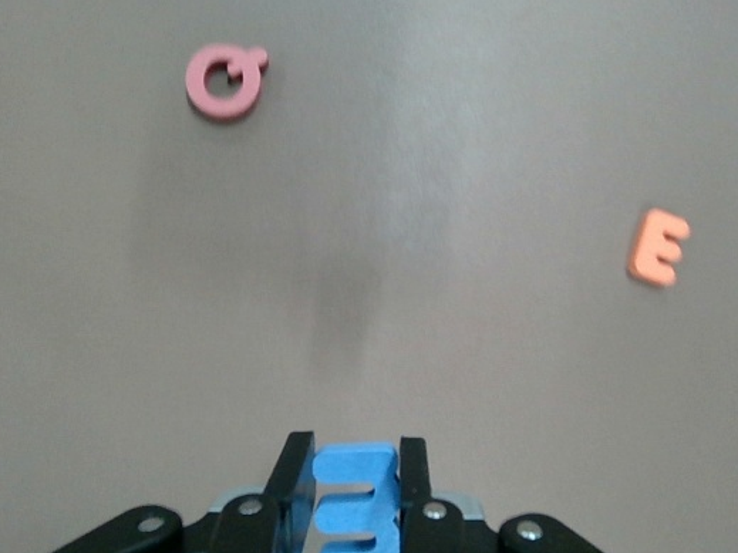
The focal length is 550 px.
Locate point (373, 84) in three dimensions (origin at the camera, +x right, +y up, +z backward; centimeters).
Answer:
(0.2, 9.0, -25.8)

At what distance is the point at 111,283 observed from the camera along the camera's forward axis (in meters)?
0.24

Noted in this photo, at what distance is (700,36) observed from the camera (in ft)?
0.88

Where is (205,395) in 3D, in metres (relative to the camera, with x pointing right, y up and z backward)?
(-0.071, -0.052, -0.243)

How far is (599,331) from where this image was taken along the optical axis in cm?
25.5

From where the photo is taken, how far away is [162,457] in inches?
9.47

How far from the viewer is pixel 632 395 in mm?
254

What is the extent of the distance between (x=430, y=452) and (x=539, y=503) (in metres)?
0.06

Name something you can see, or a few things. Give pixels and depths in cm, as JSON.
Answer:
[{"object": "blue letter", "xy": [357, 512], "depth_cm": 14.7}]

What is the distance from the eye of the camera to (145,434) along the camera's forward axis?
9.48 inches

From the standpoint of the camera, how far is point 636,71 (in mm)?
266

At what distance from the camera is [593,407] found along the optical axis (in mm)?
252

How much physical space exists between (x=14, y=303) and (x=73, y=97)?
94 millimetres

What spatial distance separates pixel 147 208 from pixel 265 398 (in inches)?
3.91

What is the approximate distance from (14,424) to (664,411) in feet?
0.95

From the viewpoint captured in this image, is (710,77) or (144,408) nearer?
(144,408)

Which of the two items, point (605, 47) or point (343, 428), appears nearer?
point (343, 428)
